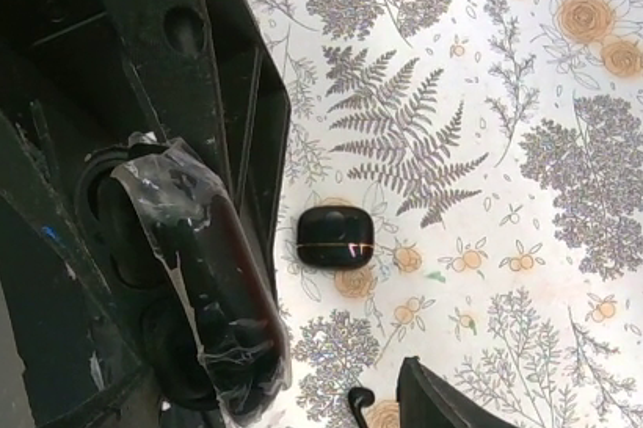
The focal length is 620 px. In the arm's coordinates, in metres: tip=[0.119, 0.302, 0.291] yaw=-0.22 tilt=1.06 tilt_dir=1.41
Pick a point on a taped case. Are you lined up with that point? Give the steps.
Taped case: at (215, 300)
Going straight down, the gripper lands at: (280, 376)
Error right in the picture ~ -0.010 m
Error up in the picture ~ 0.013 m
Picture right, in the arm's axes = (cos(yaw), sin(yaw)) = (cos(-0.22), sin(-0.22)) = (0.976, -0.218)
Picture up, in the arm's axes = (-sin(yaw), cos(yaw)) = (0.218, 0.976)
Move = error right * picture right + error up * picture up = -0.010 * (0.976, -0.218) + 0.013 * (0.218, 0.976) = (-0.007, 0.015) m
Target = tip + move = (0.119, 0.302) + (-0.007, 0.015) = (0.112, 0.317) m
Length of the move = sqrt((-0.007)**2 + 0.015**2) = 0.017 m
Lined up (within 0.02 m)? 0.017 < 0.02, so yes
